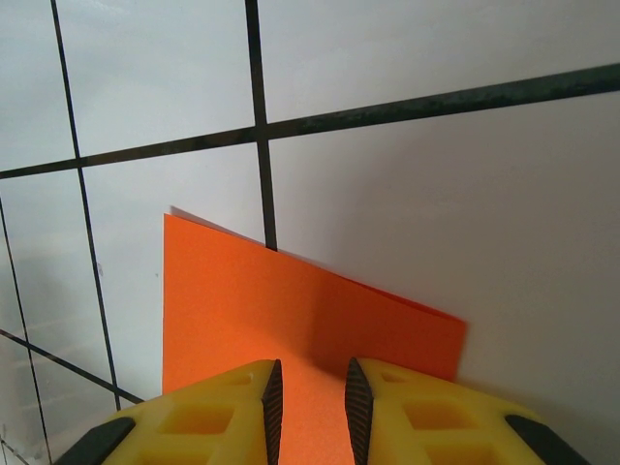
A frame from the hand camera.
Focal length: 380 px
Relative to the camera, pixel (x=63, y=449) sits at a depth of 22.2 centimetres.
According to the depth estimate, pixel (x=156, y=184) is 12.6 centimetres from the camera.
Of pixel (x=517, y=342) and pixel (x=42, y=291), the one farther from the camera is pixel (x=42, y=291).
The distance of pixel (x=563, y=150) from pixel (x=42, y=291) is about 23.3 centimetres.
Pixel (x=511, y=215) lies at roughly 6.8 centimetres from the camera.
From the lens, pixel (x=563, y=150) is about 6.2 centimetres away.
